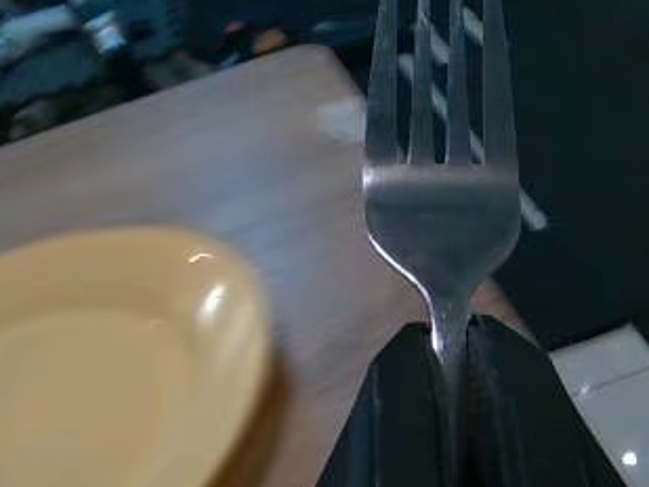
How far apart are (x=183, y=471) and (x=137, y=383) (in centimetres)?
5.1

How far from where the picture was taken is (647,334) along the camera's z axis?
1.152m

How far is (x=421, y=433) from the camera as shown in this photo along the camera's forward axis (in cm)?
7.9

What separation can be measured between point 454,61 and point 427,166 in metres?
0.017

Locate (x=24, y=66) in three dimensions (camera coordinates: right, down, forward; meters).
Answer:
(-0.523, -0.309, 1.504)

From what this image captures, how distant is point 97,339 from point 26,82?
4.251ft

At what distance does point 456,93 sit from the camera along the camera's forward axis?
0.123 metres

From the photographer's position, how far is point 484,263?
0.373 feet

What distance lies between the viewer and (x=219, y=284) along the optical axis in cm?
27.5

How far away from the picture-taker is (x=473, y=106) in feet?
0.414

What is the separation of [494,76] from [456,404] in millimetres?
62

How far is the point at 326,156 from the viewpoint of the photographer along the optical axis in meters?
0.362

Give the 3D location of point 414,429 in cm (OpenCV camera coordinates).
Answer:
(0.8, 1.7, 8.0)

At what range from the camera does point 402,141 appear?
0.428 feet

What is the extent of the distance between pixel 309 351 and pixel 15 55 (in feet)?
4.659

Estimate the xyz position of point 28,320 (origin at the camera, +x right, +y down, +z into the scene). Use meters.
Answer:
(-0.102, 0.026, 0.297)

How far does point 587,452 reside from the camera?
0.079m
